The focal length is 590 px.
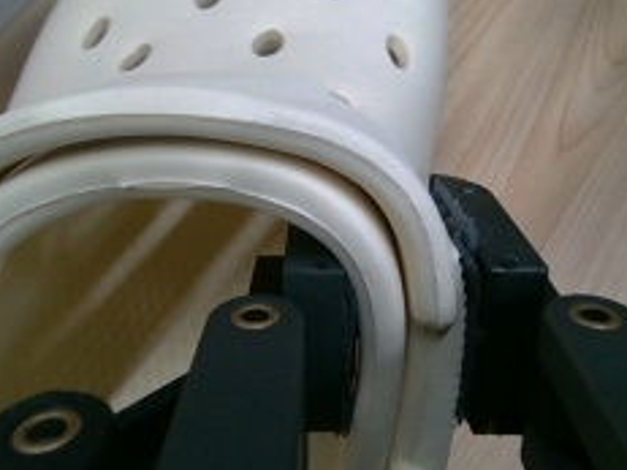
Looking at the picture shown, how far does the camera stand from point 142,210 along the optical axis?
173 mm

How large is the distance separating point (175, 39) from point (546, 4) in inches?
7.00

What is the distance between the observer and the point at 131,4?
104 millimetres

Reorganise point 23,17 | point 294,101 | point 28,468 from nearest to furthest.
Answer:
point 28,468 → point 294,101 → point 23,17

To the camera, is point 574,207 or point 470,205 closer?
point 470,205

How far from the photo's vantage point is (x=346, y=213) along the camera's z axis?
79mm

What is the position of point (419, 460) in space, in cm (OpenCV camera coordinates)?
(1.6, 3.3, 8.8)

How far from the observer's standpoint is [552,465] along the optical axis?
0.245 feet

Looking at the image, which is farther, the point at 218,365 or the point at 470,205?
the point at 470,205

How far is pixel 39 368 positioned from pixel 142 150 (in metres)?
0.101

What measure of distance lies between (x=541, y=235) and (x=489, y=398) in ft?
0.396

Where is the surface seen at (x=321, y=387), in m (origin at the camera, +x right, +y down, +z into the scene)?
(0.001, 0.021, 0.082)

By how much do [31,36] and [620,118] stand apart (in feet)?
0.669

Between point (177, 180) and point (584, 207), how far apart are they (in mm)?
163

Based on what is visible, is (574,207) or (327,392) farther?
(574,207)

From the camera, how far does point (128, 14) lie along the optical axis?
10.2cm

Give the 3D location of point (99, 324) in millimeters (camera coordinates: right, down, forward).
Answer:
(-59, 24, 163)

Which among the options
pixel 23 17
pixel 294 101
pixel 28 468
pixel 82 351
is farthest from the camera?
pixel 23 17

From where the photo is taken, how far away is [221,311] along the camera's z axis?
77mm

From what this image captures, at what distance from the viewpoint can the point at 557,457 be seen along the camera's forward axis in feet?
0.240

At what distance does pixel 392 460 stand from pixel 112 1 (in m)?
0.092

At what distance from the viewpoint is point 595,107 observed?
0.690 feet

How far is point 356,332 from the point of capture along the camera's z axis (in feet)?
0.283
